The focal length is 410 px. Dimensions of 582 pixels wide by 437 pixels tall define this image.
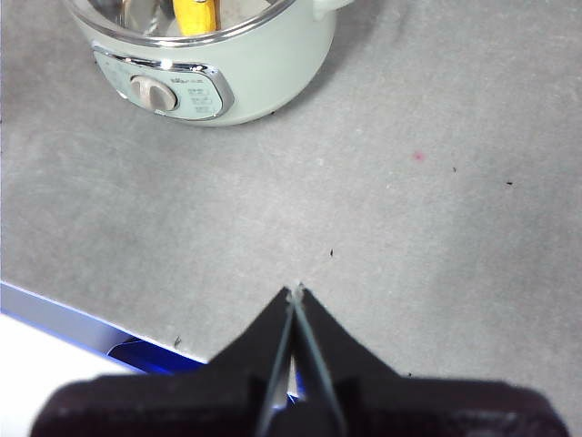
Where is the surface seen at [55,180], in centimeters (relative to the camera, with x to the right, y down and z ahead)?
(-25.0, -3.7, 42.4)

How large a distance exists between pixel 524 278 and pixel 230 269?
270 millimetres

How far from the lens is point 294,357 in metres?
0.12

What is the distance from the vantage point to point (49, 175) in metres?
0.43

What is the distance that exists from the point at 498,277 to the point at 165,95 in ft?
1.10

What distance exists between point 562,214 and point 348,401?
40.8cm

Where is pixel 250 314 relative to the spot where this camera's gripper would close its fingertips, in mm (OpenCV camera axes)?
(-44, 64, 243)

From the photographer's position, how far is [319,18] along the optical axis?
35.1 centimetres

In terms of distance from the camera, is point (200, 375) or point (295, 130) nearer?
point (200, 375)

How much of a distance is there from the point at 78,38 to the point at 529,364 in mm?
576

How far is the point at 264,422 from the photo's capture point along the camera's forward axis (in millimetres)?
74

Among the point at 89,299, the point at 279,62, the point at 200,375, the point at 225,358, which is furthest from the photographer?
the point at 89,299

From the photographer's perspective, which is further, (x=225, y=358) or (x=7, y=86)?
(x=7, y=86)

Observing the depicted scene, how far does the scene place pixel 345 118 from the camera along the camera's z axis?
432 mm

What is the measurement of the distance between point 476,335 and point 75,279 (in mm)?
373

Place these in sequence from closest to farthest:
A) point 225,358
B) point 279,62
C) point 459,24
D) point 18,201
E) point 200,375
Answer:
1. point 200,375
2. point 225,358
3. point 279,62
4. point 18,201
5. point 459,24

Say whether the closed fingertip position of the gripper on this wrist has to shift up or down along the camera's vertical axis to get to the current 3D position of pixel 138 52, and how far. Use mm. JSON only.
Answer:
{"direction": "up", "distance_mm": 153}

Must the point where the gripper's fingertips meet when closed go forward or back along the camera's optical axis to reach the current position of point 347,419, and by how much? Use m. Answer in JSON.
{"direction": "back", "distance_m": 0.069}

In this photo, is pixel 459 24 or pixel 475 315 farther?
pixel 459 24

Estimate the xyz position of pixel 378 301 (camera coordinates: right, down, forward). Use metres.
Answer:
(0.073, 0.077, 0.374)

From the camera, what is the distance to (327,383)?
0.08m

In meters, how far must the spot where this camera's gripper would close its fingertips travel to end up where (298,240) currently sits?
0.26

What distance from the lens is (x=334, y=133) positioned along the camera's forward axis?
0.43 m

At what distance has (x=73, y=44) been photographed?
18.71 inches

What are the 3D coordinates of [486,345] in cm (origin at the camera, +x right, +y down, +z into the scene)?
(16.3, 11.2, 35.9)

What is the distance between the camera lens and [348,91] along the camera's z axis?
44.1 centimetres

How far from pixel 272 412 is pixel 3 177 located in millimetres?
464
